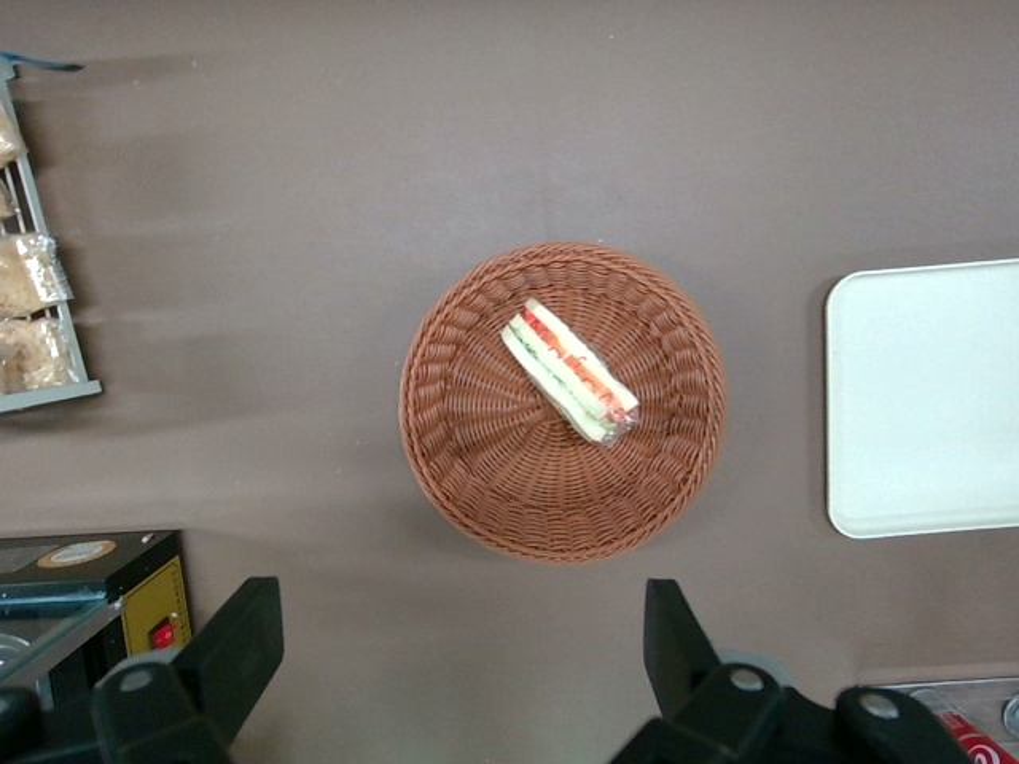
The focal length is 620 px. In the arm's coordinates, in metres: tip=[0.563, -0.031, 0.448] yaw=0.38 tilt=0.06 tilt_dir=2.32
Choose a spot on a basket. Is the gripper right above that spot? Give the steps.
Basket: pixel (478, 462)
Going straight down, the gripper lands at: (508, 393)
Offset right in the image ≈ -0.029 m
Offset up in the image ≈ -0.068 m
Image right, in the arm's axes = (cos(yaw), sin(yaw)) = (cos(0.38), sin(0.38)) = (0.929, 0.371)
Image up, in the arm's axes = (-sin(yaw), cos(yaw)) = (-0.371, 0.929)
Move = offset right * image right + offset up * image up = -0.029 * (0.929, 0.371) + (-0.068) * (-0.371, 0.929) = (-0.002, -0.074) m
New position = tip + move = (0.563, -0.031) + (-0.002, -0.074) = (0.561, -0.105) m
Length of the move = sqrt((-0.002)^2 + (-0.074)^2) = 0.074 m
Lined up (within 0.02 m)? 0.074 >= 0.02, so no
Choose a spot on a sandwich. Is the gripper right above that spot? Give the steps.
Sandwich: pixel (570, 370)
Going straight down, the gripper lands at: (508, 393)
Offset right in the image ≈ 0.054 m
Offset up in the image ≈ 0.028 m
Image right, in the arm's axes = (cos(yaw), sin(yaw)) = (cos(0.38), sin(0.38)) = (0.929, 0.371)
Image up, in the arm's axes = (-sin(yaw), cos(yaw)) = (-0.371, 0.929)
Move = offset right * image right + offset up * image up = 0.054 * (0.929, 0.371) + 0.028 * (-0.371, 0.929) = (0.040, 0.046) m
New position = tip + move = (0.563, -0.031) + (0.040, 0.046) = (0.603, 0.015) m
Length of the move = sqrt(0.040^2 + 0.046^2) = 0.061 m
Lined up (within 0.02 m)? 0.061 >= 0.02, so no
